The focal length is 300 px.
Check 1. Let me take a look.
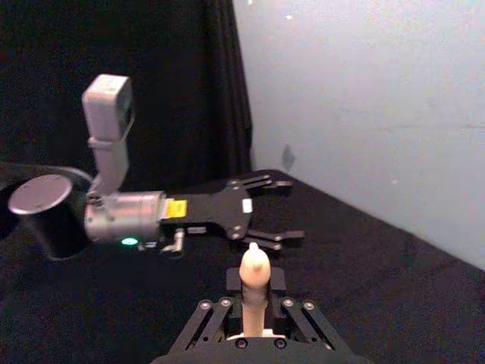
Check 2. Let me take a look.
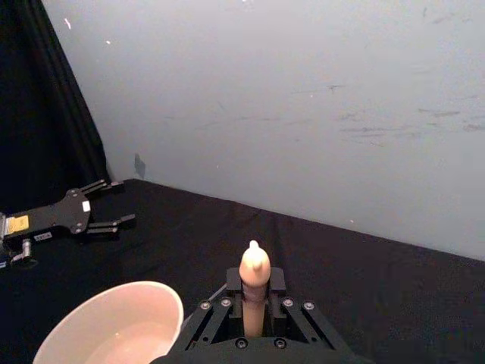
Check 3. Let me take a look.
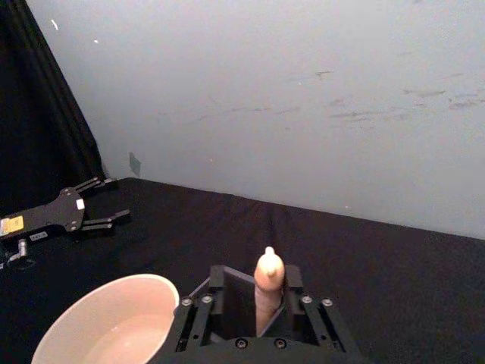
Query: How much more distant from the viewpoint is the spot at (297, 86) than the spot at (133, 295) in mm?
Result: Around 108 millimeters.
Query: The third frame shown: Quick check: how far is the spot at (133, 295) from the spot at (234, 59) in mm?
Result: Around 374 millimeters.
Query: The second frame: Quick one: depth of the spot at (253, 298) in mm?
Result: Around 149 millimeters.
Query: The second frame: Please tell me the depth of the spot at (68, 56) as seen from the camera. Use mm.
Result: Around 875 millimeters.
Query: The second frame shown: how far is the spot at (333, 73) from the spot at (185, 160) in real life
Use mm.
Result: Around 404 millimeters.
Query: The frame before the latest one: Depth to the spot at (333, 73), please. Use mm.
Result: Around 395 millimeters.
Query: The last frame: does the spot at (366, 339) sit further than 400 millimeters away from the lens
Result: No.
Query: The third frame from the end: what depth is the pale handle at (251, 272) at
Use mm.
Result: Around 143 millimeters.
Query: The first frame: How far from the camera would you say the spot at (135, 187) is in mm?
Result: Around 892 millimeters.
